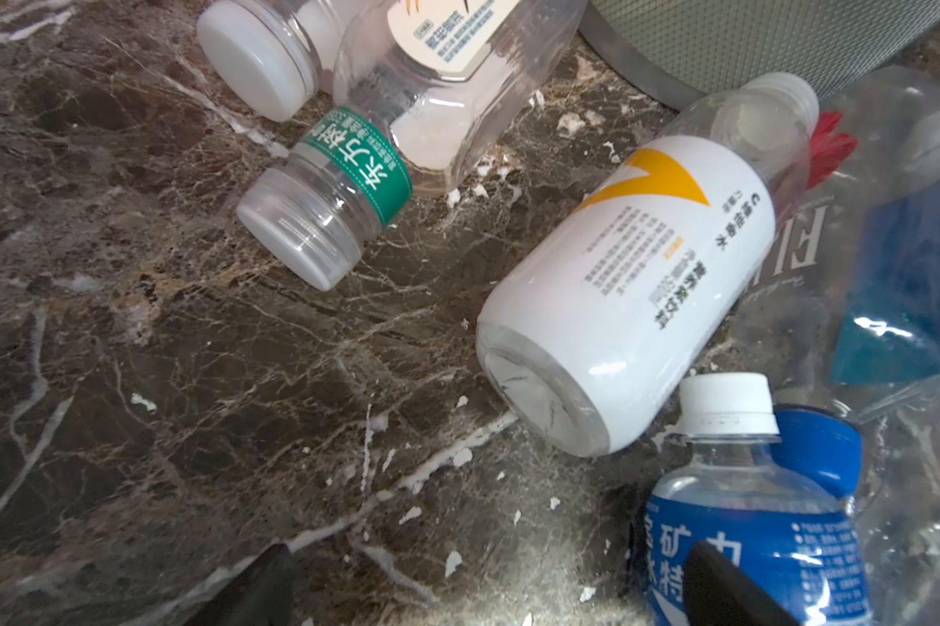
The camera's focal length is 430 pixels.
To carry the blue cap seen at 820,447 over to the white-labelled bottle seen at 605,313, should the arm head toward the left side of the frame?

yes

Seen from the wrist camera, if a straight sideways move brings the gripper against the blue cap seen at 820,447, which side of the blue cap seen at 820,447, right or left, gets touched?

left

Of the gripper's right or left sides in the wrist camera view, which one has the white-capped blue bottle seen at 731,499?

right

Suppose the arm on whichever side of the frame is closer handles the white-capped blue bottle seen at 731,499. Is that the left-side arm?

no

